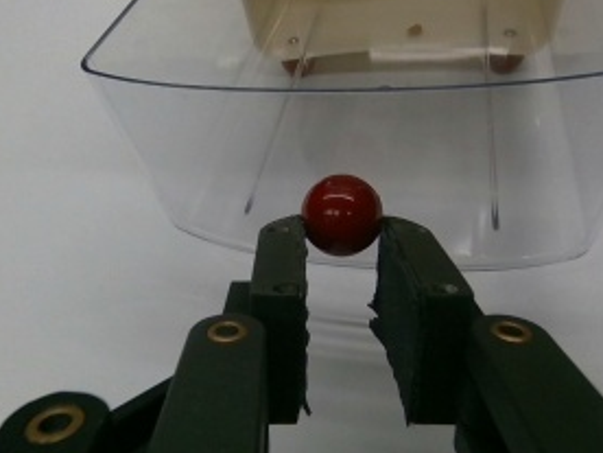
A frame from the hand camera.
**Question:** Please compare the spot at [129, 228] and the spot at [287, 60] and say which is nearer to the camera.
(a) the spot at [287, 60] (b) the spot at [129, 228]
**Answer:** b

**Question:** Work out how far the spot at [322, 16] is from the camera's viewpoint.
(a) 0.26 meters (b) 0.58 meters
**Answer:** a

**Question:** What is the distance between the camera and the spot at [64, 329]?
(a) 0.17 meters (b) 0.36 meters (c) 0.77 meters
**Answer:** a

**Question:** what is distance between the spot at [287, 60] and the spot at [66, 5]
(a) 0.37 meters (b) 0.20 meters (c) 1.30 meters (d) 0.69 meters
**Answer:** b

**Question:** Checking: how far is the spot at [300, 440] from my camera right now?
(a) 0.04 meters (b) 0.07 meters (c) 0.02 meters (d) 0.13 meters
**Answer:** d

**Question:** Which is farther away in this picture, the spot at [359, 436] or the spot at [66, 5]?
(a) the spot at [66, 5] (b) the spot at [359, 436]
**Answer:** a

